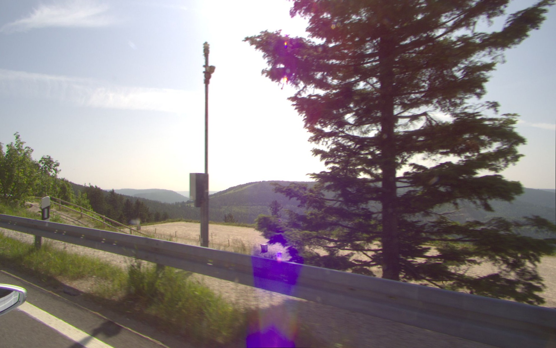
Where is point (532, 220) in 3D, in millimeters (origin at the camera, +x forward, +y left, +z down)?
(5233, -4672, 725)

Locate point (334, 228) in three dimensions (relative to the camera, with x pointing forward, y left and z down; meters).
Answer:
(8.45, -1.66, 1.39)

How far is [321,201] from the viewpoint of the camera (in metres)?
8.92

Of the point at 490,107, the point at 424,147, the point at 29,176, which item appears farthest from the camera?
the point at 29,176

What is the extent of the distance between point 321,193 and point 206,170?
3616mm

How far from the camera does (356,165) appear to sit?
8.56m

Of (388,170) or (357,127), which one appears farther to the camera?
(357,127)

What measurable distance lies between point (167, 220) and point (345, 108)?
8067cm

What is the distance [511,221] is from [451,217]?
1.32 m

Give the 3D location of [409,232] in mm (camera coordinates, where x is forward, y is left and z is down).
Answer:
(7117, -3287, 1269)

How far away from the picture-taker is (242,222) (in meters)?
68.1

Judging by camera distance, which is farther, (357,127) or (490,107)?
(357,127)

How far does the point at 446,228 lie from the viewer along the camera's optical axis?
751 cm

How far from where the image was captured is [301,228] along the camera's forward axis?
783 centimetres

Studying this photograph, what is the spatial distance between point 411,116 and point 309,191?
350 centimetres

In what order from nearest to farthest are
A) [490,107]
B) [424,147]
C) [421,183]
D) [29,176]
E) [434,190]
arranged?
[434,190], [421,183], [490,107], [424,147], [29,176]

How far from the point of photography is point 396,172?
21.5ft

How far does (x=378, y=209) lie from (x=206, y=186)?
160 inches

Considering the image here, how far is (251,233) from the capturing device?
56.1 m

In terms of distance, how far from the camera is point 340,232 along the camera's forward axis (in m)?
10.1

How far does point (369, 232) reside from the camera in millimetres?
7632

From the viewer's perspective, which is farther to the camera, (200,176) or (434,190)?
(200,176)

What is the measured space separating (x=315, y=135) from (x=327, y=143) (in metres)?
0.74
